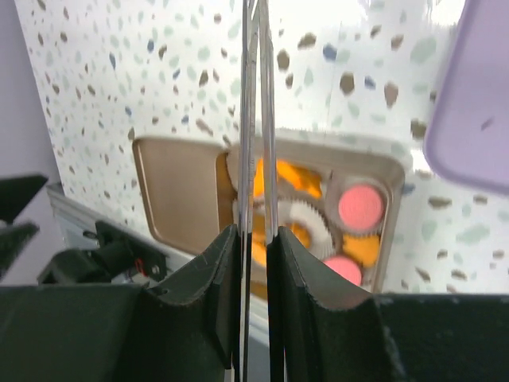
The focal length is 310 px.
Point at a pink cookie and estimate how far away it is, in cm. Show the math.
Pixel: (339, 264)
Edge pixels: (332, 257), (361, 279)
Size in the image = √((361 - 332)² + (279 - 257)²) = 36 px
True size ≈ 3.7 cm
Depth = focal length × true size / size in the image = 310 × 3.7 / 36 = 31.9 cm
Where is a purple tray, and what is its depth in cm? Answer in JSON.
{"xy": [467, 135], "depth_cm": 25.2}
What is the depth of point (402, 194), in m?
0.30
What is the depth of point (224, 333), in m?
0.10
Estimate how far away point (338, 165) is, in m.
0.28
